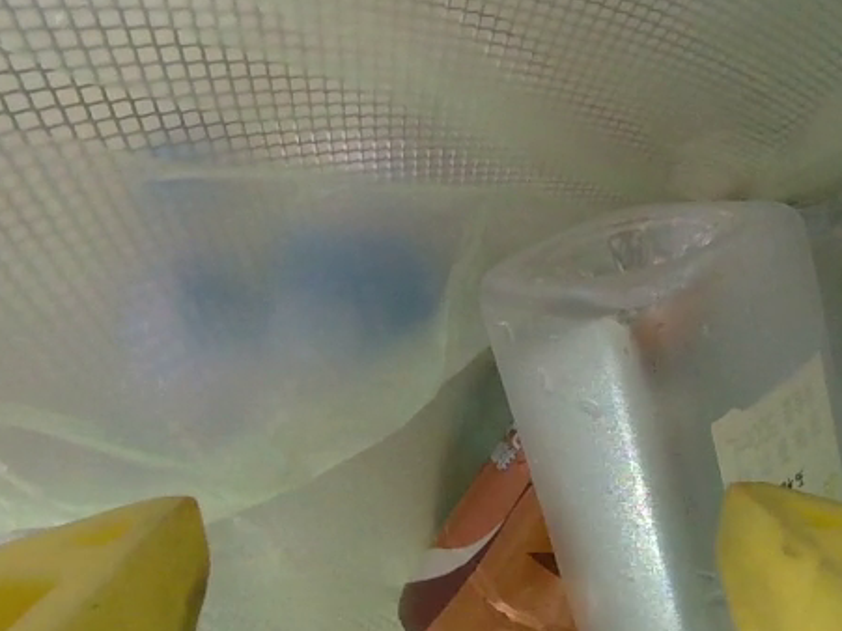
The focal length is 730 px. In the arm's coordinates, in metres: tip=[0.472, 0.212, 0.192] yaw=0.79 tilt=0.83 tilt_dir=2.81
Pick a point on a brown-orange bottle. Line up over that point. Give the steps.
Brown-orange bottle: pixel (490, 613)
Where the gripper would land: (595, 497)
Error right in the image ≈ -0.047 m
Error up in the image ≈ -0.034 m
Image right, in the arm's axes = (cos(yaw), sin(yaw)) = (cos(0.79), sin(0.79)) = (0.704, 0.710)
Image up, in the arm's axes = (-sin(yaw), cos(yaw)) = (-0.710, 0.704)
Move = error right · image right + error up · image up = -0.047 · (0.704, 0.710) + (-0.034) · (-0.710, 0.704) = (-0.009, -0.057) m
New position = tip + move = (0.472, 0.212) + (-0.009, -0.057) = (0.463, 0.155) m
Length of the move = √((-0.009)² + (-0.057)²) = 0.058 m
Lined up already (within 0.02 m)? 0.058 ≥ 0.02, so no
